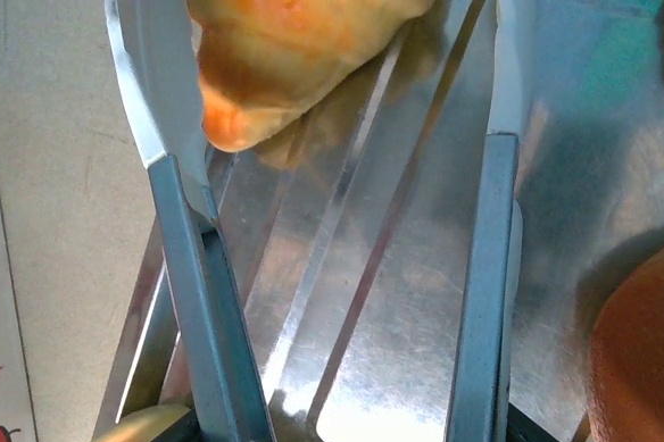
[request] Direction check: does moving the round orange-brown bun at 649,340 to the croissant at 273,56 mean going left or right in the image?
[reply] Left.
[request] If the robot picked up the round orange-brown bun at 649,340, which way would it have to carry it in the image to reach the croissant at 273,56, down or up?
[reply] Up.
